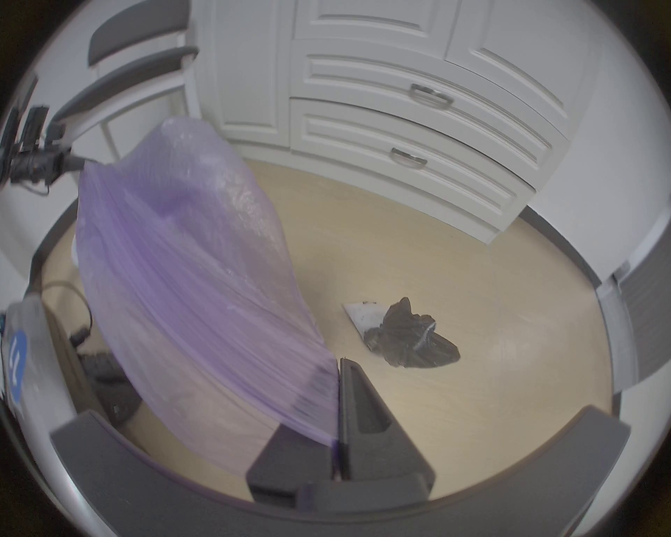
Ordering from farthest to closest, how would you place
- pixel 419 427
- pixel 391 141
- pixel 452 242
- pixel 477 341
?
pixel 452 242 > pixel 391 141 > pixel 477 341 > pixel 419 427

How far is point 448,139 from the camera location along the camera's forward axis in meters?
0.370

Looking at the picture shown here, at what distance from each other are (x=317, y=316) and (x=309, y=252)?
155mm

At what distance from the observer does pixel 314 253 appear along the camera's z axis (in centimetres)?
41.7

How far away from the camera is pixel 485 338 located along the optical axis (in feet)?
1.139

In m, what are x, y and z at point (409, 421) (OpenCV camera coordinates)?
(0.128, 0.261, 0.242)

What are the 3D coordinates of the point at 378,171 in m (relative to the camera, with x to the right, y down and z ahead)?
(0.138, -0.312, 0.529)

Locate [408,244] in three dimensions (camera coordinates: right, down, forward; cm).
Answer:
(20.2, -6.8, 48.2)

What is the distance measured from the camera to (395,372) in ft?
0.951

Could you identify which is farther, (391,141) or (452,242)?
(452,242)

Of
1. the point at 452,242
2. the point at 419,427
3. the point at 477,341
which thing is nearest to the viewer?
the point at 419,427

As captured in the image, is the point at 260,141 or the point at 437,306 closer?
the point at 437,306

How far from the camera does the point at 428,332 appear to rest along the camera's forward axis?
6.88 inches

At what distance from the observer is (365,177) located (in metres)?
0.570

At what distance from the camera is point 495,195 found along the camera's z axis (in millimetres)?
411

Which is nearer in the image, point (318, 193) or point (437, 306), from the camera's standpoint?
point (437, 306)

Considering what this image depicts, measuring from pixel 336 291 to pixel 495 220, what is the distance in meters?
0.570

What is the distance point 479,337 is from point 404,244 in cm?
30.8

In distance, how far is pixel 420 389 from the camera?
0.902ft

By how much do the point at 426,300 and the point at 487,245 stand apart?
0.434 m

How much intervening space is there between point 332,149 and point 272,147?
0.253 metres

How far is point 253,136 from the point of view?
572 mm

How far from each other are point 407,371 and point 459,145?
557 millimetres
